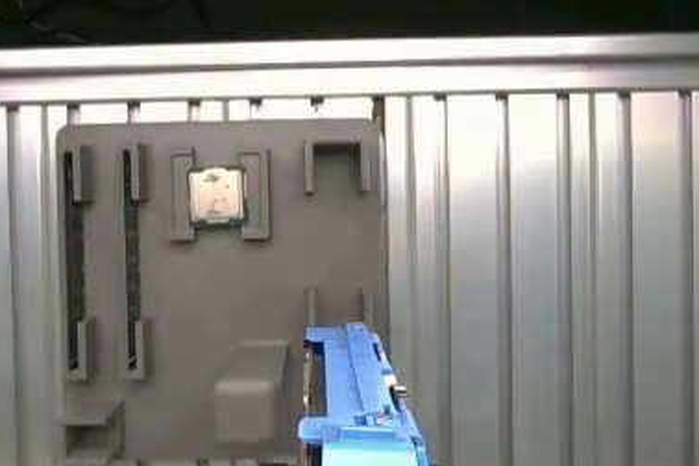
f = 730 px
Could you tell me whether the grey parts tray would fit into a gap 500 mm wide? Write 1 for yes and 0 for no. 1
What's the camera depth reading for the grey parts tray? (in millimetres) Reply in plain English. Roughly 464 mm from the viewpoint.
